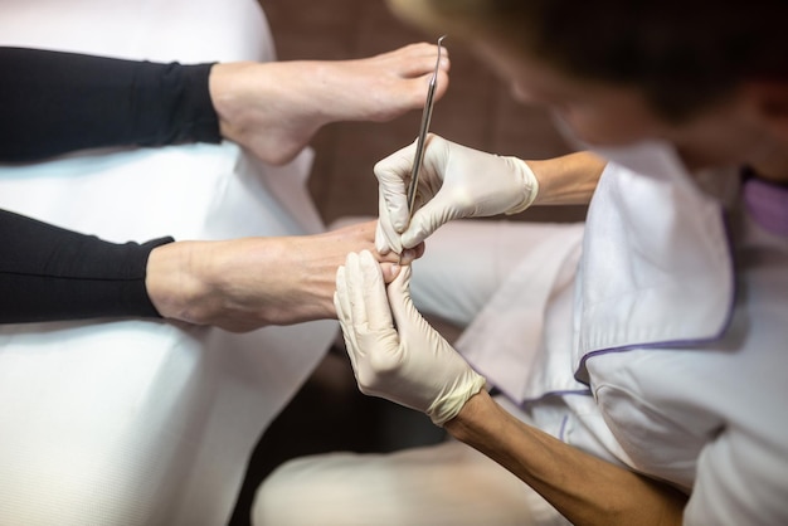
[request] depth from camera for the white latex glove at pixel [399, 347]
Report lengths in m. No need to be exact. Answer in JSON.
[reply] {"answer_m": 0.85}
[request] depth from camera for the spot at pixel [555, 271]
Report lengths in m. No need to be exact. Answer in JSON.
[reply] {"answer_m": 1.03}
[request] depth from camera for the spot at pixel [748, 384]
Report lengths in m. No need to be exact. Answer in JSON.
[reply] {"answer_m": 0.73}
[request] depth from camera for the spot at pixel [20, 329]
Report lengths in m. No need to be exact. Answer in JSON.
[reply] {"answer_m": 0.96}
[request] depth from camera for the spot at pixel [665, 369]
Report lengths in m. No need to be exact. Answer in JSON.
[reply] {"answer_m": 0.76}
